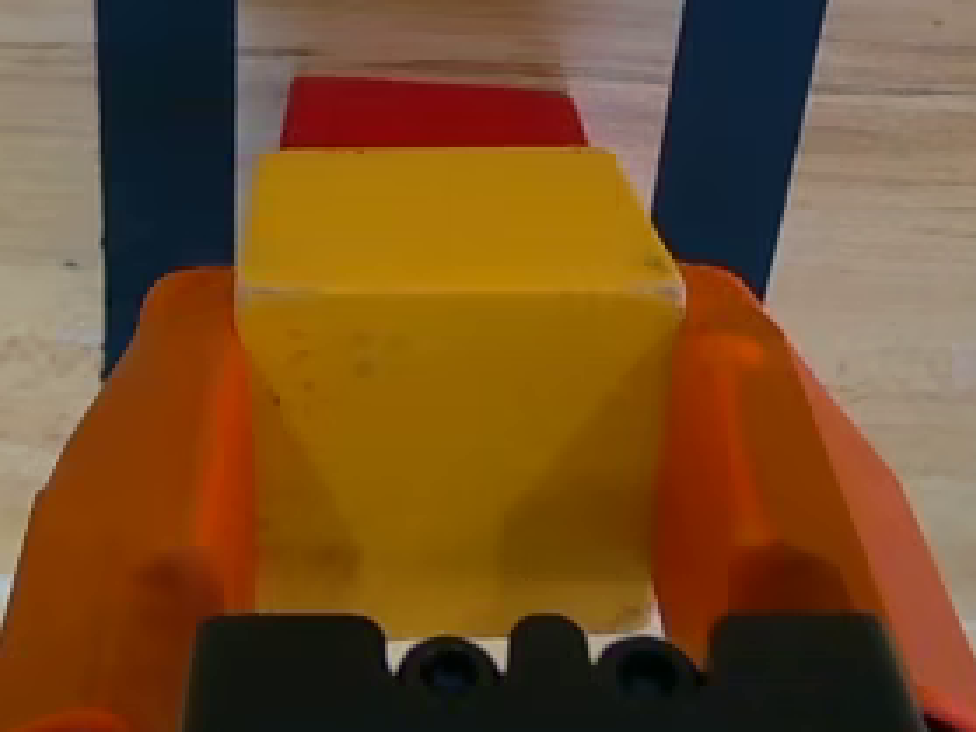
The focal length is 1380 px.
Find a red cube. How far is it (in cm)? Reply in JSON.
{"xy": [432, 113], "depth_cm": 19.2}
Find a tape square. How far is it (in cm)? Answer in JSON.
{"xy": [162, 71], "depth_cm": 19.5}
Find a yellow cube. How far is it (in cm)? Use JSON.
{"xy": [456, 316], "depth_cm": 12.5}
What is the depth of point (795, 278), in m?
0.210
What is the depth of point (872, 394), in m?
0.219
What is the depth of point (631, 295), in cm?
12.5
